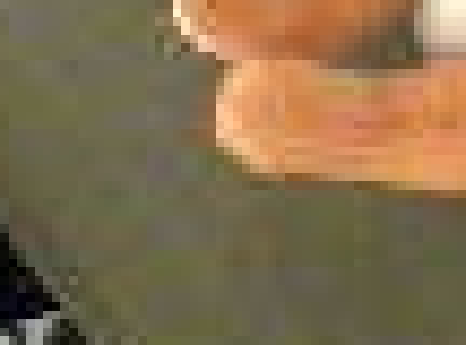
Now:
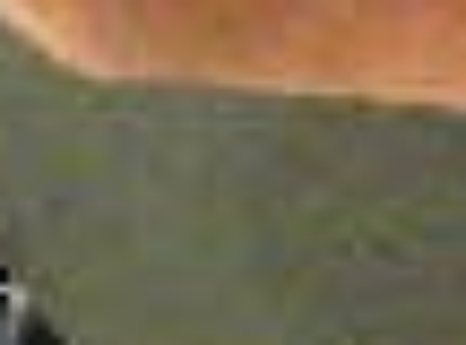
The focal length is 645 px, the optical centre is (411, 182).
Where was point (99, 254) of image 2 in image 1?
[148, 280]
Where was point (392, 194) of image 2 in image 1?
[366, 229]
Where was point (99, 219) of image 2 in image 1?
[151, 254]
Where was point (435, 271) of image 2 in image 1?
[394, 278]
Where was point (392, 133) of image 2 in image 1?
[366, 192]
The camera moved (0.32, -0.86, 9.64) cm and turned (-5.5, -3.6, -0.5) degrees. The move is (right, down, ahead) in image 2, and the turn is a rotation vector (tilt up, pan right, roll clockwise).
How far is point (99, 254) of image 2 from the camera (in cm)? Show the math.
Same point in image 1: (148, 280)
Lens distortion: too large to triangulate
Estimated depth: about 22.5 cm
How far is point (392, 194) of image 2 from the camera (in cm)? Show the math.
Same point in image 1: (366, 229)
Lens distortion: small
Corrected for the turn = (366, 229) rotated by (5.5, 3.6, 0.5) degrees = (407, 167)
Shift in y = 167 - 194 = -27 px
Pixels from centre = 167 - 182 = -15 px
Depth = (focal length * move down - pixels from centre * move ahead) / shift = (645 * (-0.86) - (-15) * 9.64) / (-27) = (-554.7 - (-144.6)) / (-27) = -410.1 / (-27) = 15.2 cm
